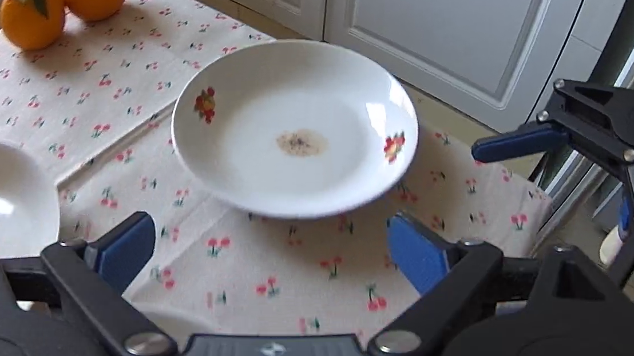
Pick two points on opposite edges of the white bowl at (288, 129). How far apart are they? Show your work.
Actual size ~ 17.4 cm
Edge pixels: (172, 129), (417, 129)
Apparent size = 417 - 172 = 245 px
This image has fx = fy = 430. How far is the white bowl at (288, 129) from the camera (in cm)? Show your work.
Distance from the camera = focal length * actual size / apparent size = 430 * 17.4 / 245 = 30.5 cm
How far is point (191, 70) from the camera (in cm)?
39.2
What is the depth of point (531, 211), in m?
0.276
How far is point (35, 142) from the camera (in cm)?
32.7
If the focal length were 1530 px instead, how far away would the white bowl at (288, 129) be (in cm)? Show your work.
Distance from the camera = focal length * actual size / apparent size = 1530 * 17.4 / 245 = 108.7 cm
